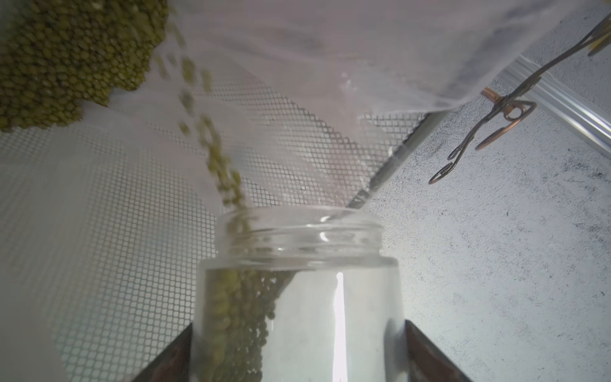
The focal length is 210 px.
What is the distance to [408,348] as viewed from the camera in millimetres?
81

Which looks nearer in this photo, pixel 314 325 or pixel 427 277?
pixel 314 325

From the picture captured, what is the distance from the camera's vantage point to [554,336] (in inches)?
14.46

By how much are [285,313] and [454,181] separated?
0.48m

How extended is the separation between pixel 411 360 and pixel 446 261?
40.7cm

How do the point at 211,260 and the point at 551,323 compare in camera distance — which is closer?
the point at 211,260

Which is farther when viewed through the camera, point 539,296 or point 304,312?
point 539,296

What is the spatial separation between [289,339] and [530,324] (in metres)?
0.54

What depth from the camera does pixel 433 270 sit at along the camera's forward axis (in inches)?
16.15

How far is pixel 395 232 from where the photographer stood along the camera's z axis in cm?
42.9

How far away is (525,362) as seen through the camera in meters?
0.37

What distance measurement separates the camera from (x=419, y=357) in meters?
0.07

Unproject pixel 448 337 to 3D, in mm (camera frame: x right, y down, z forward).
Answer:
(271, 230, 393)

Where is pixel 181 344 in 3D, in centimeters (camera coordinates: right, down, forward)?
(-4.4, 4.8, 7.8)

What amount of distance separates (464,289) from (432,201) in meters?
0.16

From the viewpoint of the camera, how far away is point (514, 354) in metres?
0.38

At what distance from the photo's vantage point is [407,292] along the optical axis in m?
0.41

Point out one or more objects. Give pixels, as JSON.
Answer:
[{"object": "open clear glass jar", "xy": [330, 251]}]
